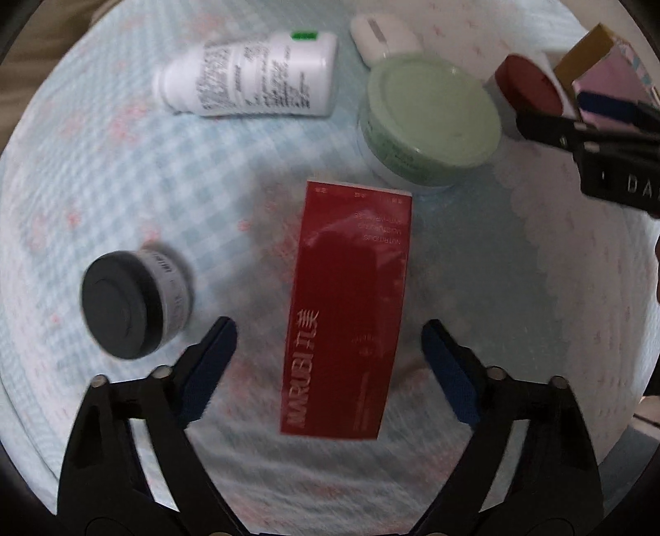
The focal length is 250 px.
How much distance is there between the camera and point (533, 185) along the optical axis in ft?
0.392

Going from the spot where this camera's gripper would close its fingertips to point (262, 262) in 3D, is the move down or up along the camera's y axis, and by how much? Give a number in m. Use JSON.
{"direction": "up", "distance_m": 0.032}

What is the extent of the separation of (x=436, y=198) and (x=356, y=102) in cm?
6.7

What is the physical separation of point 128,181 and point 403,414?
8.08 inches

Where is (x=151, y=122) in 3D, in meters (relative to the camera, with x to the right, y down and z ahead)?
(-0.112, -0.085, 0.112)

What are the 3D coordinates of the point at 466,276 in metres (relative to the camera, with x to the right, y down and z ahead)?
(0.071, 0.010, 0.118)

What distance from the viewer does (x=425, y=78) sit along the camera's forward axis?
0.085m

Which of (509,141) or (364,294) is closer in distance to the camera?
(364,294)

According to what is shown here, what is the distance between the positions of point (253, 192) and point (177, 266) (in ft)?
0.180

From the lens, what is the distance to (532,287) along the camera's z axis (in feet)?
0.381

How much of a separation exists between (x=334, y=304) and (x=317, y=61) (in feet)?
0.343

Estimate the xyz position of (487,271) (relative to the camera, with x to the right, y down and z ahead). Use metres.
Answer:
(0.085, 0.008, 0.118)

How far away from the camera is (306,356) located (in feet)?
0.282

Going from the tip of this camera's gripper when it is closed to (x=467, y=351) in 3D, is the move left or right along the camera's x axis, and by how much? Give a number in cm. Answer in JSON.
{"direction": "right", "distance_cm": 5.1}

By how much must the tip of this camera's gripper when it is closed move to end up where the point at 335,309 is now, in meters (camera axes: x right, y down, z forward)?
(0.002, -0.016, -0.043)

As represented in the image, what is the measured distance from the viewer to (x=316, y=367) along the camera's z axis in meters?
0.086

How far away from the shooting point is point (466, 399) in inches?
2.56

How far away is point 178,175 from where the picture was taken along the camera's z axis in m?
0.112

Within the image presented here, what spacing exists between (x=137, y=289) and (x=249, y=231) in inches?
2.27

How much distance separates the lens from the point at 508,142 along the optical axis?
0.401ft

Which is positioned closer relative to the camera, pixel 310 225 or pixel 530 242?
pixel 310 225

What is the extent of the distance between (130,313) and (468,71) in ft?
0.767

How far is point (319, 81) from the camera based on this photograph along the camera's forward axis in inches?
3.77

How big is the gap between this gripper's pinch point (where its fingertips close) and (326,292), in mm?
48

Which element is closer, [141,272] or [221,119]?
[141,272]
